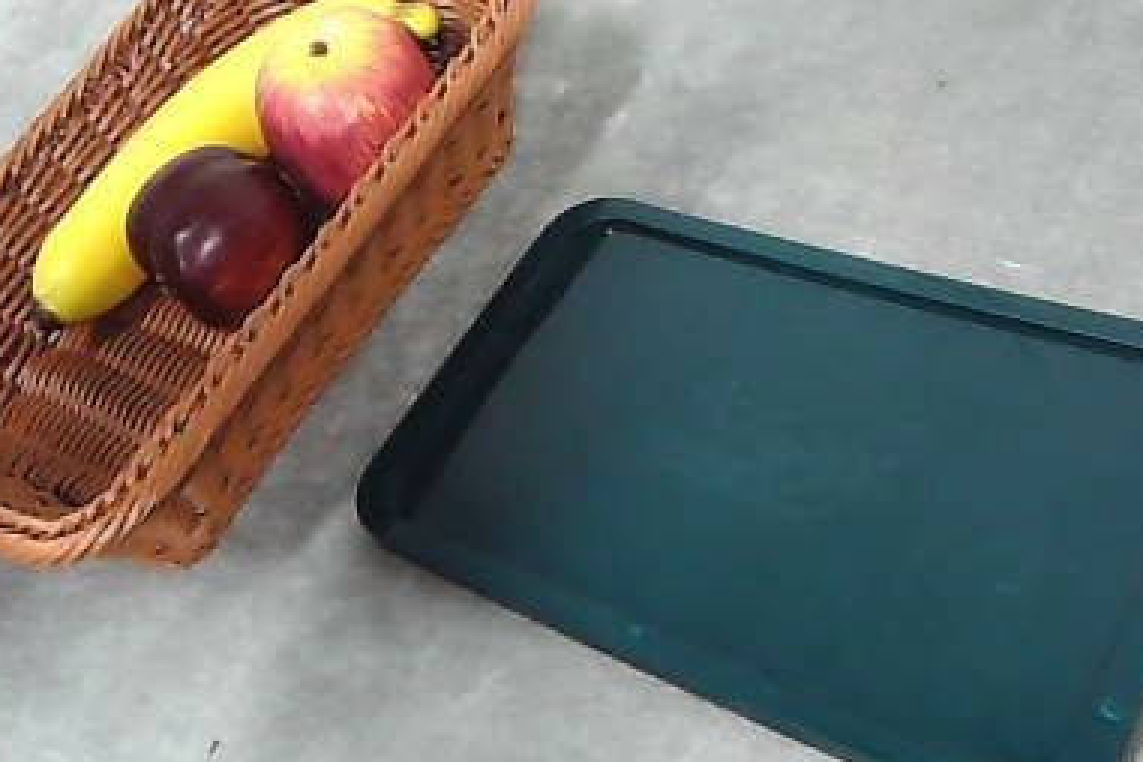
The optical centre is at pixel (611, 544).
In inches, what is the displacement from the camera's optical center to the red apple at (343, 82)? Use the axes x right, y down, z forward.
Answer: -3.8, -6.6, 19.3
Can you work out the 3D position of the banana relative to the camera? Please use x right, y down, z forward and give the numbers in inches.
Answer: -7.9, -4.2, 20.4
